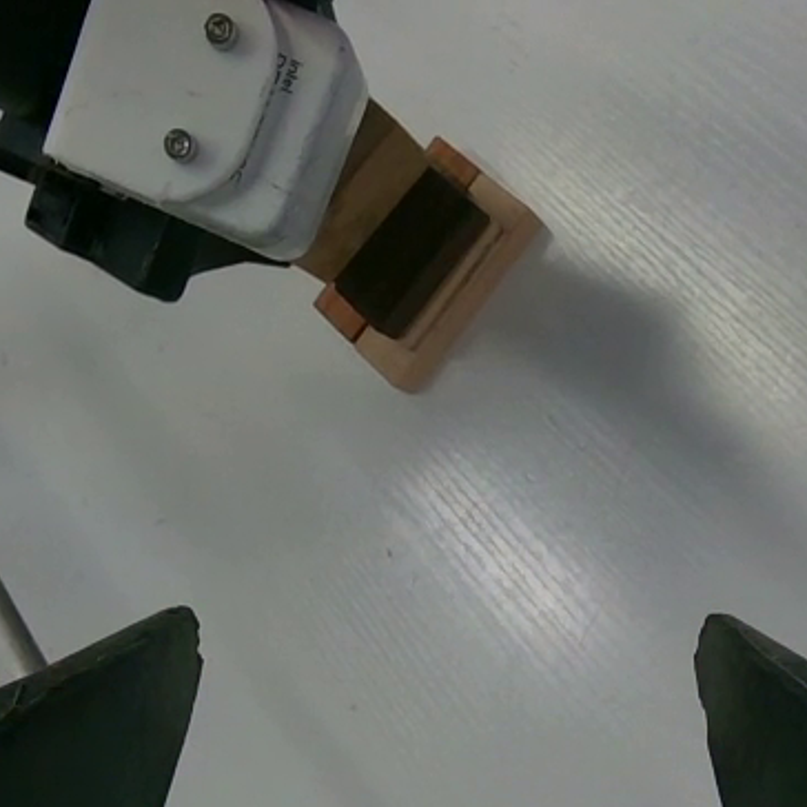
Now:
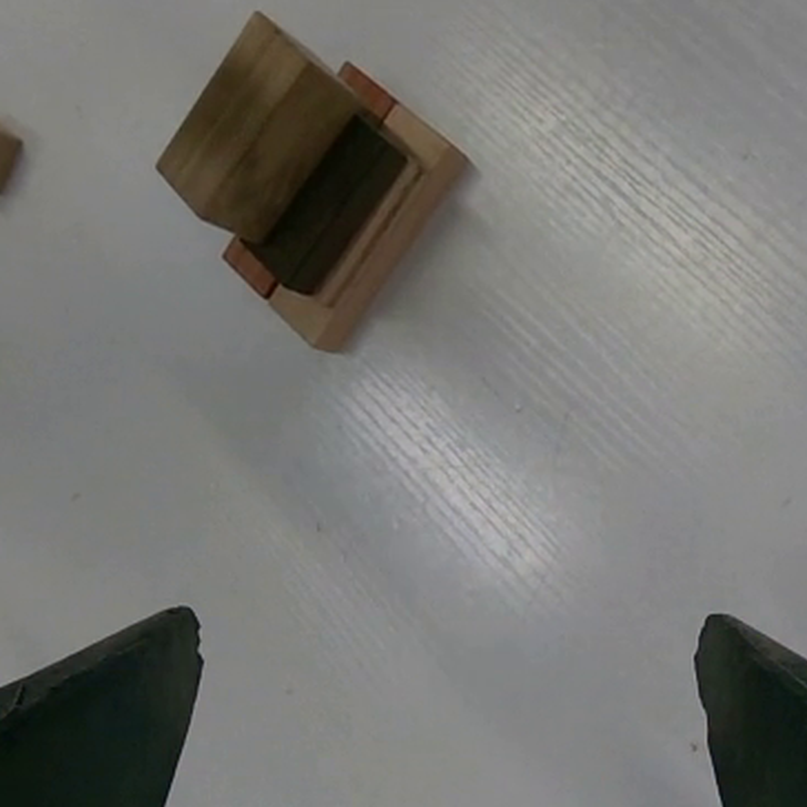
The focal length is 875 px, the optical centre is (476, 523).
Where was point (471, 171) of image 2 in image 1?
[545, 234]
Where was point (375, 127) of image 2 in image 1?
[463, 192]
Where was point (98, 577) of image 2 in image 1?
[176, 596]
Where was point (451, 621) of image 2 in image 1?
[512, 643]
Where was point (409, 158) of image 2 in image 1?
[491, 220]
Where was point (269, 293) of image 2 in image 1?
[356, 336]
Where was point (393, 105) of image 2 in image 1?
[477, 174]
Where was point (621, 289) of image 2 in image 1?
[682, 340]
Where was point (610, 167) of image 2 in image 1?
[674, 232]
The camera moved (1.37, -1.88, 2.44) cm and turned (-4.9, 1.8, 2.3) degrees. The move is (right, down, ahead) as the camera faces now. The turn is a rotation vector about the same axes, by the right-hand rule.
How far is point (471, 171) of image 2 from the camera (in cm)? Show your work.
Match in image 1: (545, 234)
Lens distortion: small
With the camera's turn undone = (545, 234) rotated by (4.9, -1.8, -2.3) degrees = (506, 147)
Shift in x = 506 − 471 = 35 px
Pixels from centre = 506 − 476 = 30 px
Depth = (focal length × move right − pixels from centre × move ahead) ÷ shift = (875 × 1.37 − 30 × 2.44) ÷ 35 = (1198.75 − 73.2) ÷ 35 = 1125.55 ÷ 35 = 32.2 cm
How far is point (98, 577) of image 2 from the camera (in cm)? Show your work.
Match in image 1: (176, 596)
Lens distortion: small
With the camera's turn undone = (176, 596) rotated by (4.9, -1.8, -2.3) degrees = (148, 534)
Shift in x = 148 − 98 = 50 px
Pixels from centre = 148 − 476 = -328 px
Depth = (focal length × move right − pixels from centre × move ahead) ÷ shift = (875 × 1.37 − (-328) × 2.44) ÷ 50 = (1198.75 − (-800.32)) ÷ 50 = 1999.07 ÷ 50 = 40.0 cm
